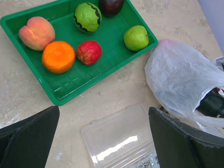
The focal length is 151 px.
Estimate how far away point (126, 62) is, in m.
0.424
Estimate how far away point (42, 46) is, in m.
0.368
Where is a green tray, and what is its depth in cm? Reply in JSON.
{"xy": [65, 80], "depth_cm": 41.3}
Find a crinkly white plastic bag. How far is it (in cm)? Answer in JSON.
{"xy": [177, 76], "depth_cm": 37.2}
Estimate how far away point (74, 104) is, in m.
0.408
